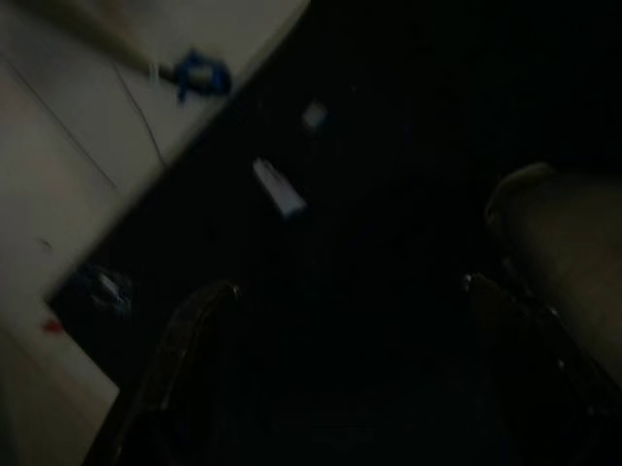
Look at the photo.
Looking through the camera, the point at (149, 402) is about 7 centimeters away.
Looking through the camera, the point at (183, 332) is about 8 centimeters away.
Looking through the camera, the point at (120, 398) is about 7 centimeters away.
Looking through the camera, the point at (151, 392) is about 7 centimeters away.
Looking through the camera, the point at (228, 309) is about 10 centimeters away.
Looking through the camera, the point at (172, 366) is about 7 centimeters away.
